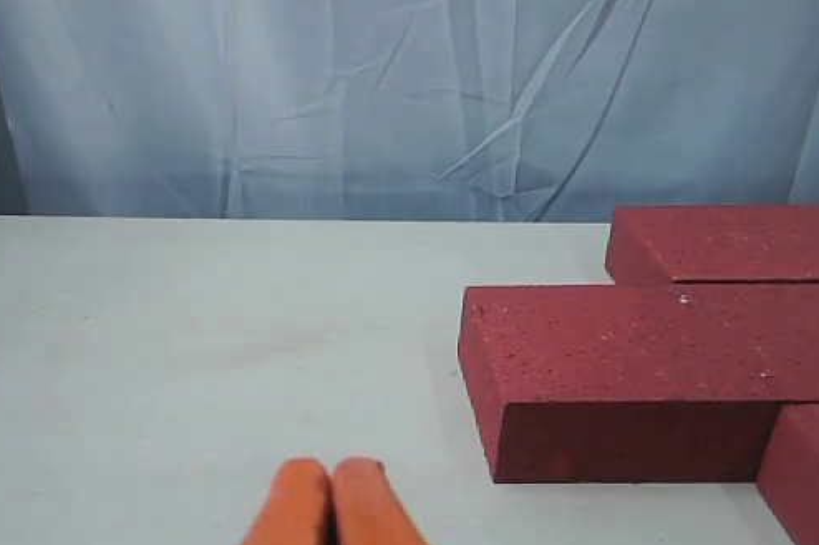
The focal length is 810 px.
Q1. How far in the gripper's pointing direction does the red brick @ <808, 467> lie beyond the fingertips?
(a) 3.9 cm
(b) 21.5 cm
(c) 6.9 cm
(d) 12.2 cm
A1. (b) 21.5 cm

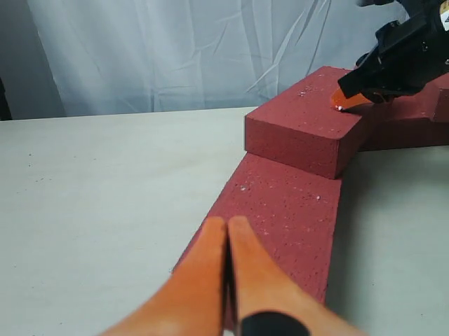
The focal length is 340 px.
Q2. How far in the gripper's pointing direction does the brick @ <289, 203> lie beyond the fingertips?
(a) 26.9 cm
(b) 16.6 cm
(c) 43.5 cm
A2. (b) 16.6 cm

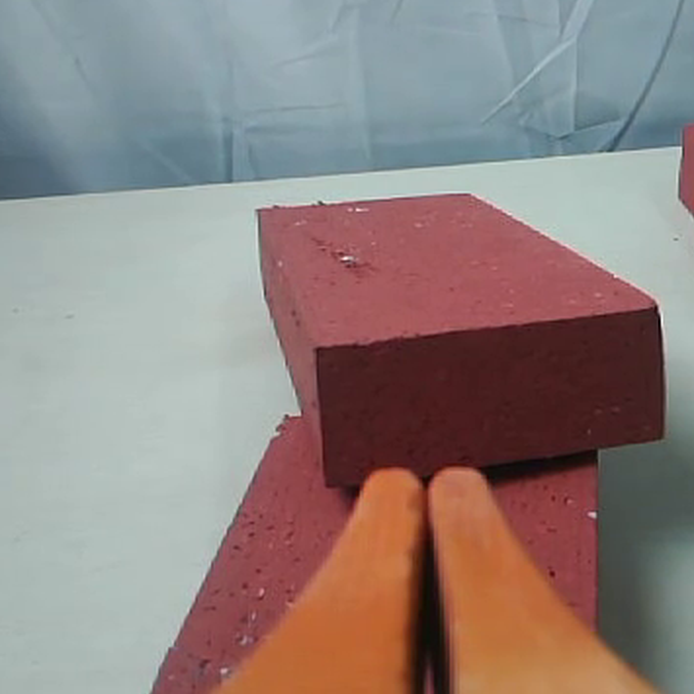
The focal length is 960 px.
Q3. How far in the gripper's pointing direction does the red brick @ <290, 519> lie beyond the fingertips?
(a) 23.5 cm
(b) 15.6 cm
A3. (b) 15.6 cm

